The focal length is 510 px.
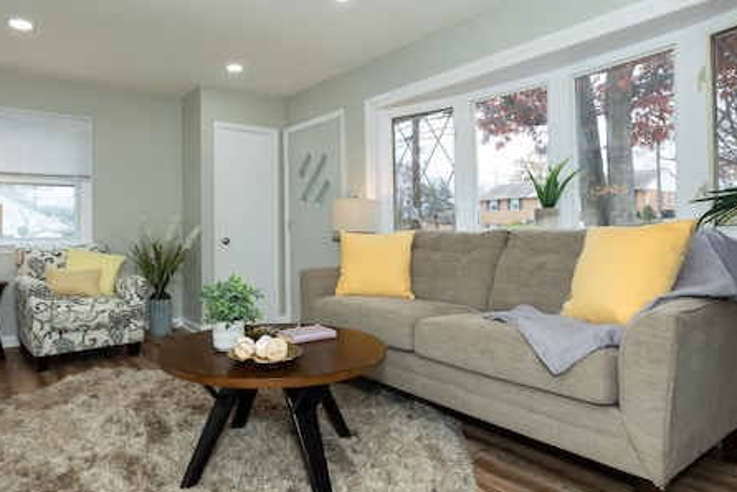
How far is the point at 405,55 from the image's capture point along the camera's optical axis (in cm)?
374

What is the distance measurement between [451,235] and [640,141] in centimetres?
113

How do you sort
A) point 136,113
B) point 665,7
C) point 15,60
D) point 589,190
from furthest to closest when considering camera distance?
point 136,113, point 15,60, point 589,190, point 665,7

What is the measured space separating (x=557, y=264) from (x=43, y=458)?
2516mm

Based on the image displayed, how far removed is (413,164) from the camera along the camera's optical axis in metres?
3.94

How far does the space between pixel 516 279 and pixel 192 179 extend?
3.19 m

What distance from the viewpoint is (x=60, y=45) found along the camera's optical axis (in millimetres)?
3394

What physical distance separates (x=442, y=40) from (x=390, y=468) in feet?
8.85

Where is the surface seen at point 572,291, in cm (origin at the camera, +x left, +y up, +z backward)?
(-91, -20, -246)

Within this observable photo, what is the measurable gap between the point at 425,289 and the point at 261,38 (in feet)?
6.77

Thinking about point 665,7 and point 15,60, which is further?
point 15,60

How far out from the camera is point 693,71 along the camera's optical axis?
2518mm

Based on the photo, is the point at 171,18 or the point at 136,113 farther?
the point at 136,113

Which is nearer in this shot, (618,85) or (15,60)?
(618,85)

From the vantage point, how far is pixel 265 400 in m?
2.80

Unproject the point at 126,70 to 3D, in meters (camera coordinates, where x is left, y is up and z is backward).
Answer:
(2.03, 1.48, -4.01)

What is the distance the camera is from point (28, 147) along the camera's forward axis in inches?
159

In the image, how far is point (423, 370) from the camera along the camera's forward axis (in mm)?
2545

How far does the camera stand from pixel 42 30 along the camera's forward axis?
312 centimetres

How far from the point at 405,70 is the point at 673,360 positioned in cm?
268

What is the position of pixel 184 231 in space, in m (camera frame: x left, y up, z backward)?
(1.82, 0.14, -4.86)

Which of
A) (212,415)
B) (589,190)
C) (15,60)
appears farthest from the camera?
(15,60)

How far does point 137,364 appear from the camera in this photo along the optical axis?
11.6 feet
